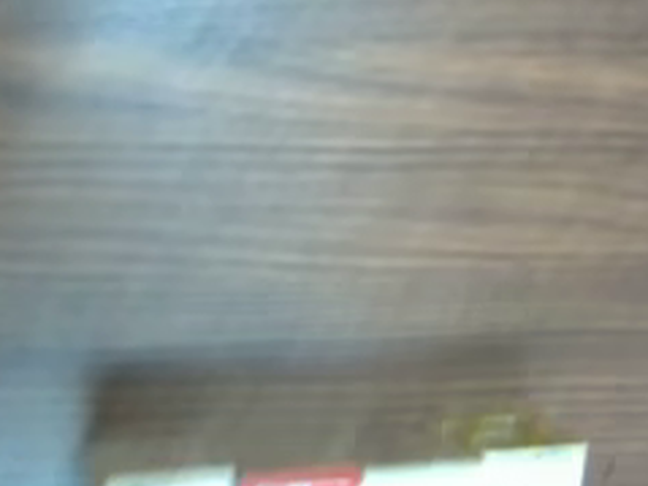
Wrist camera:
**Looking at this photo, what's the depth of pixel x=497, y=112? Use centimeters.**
~23.5 centimeters.

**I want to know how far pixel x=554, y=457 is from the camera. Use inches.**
~9.0 inches.

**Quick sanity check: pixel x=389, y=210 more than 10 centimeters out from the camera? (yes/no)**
Yes.

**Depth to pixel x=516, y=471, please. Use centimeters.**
~22.5 centimeters.

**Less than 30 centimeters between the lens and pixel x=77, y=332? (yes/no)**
Yes.

